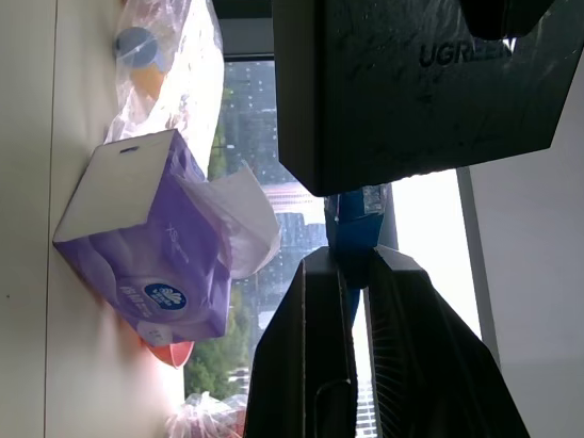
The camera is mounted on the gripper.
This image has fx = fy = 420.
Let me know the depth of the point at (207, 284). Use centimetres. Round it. roughly 29 cm
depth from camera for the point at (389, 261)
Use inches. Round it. roughly 3 in
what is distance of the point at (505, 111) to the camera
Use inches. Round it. roughly 3 in
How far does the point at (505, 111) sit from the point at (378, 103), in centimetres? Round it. roughly 2 cm
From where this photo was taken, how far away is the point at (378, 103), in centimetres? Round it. roughly 6 cm
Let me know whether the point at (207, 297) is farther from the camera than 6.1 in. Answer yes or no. yes
